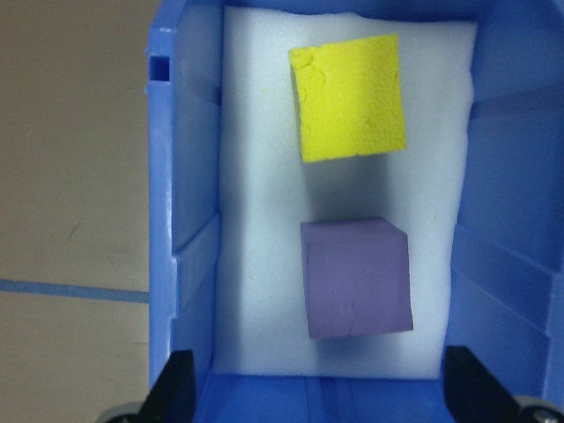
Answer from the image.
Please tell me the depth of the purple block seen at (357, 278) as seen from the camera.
Its depth is about 23.5 cm.
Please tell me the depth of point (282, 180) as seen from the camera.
Its depth is about 28.4 cm.
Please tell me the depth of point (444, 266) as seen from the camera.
Its depth is about 29.3 cm.
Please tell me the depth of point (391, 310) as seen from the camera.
Its depth is about 23.7 cm.
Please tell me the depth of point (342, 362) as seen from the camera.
Its depth is about 30.3 cm.
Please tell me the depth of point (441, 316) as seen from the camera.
Its depth is about 29.8 cm.
